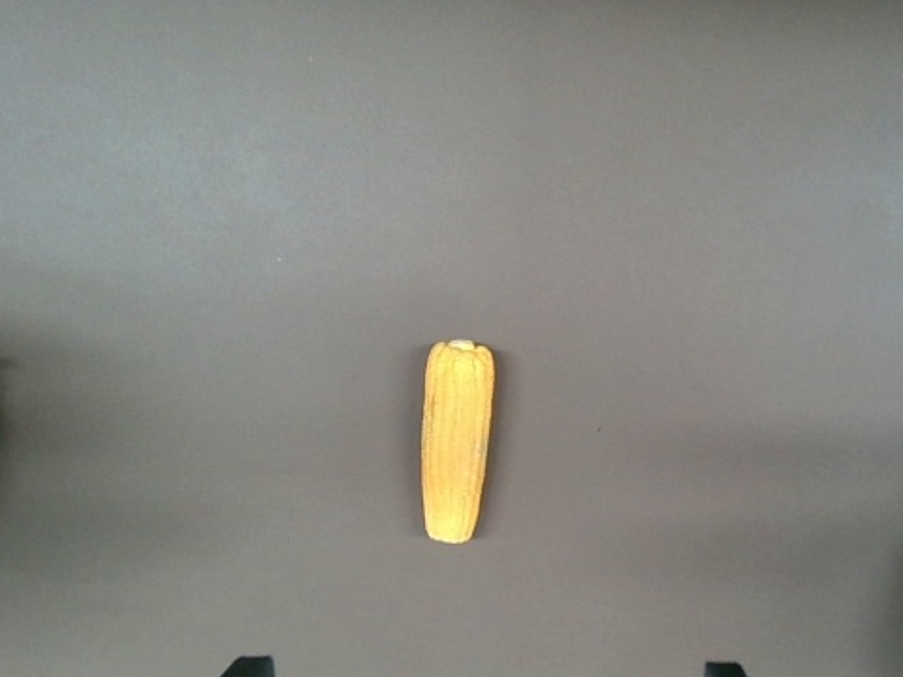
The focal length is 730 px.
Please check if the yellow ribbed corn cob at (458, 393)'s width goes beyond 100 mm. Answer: No
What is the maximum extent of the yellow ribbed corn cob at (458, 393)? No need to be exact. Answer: 154 mm
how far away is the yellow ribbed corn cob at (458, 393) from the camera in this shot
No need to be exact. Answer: 528 mm
